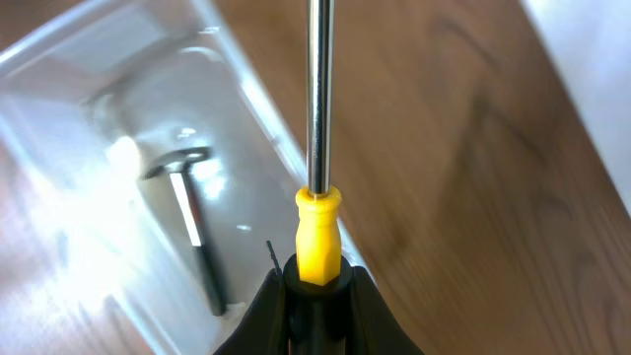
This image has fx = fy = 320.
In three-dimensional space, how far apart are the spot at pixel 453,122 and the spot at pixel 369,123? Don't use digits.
Ten centimetres

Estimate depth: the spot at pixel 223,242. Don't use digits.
Thirty-six centimetres

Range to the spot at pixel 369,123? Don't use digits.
Thirty-six centimetres

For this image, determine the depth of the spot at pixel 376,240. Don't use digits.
Thirty-seven centimetres

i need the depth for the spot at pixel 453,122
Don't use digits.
Thirty-seven centimetres

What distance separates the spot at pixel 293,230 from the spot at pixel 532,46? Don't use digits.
Thirty-five centimetres

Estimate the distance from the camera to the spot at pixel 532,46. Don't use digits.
Thirty-seven centimetres

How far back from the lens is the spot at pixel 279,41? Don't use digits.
Thirty-five centimetres

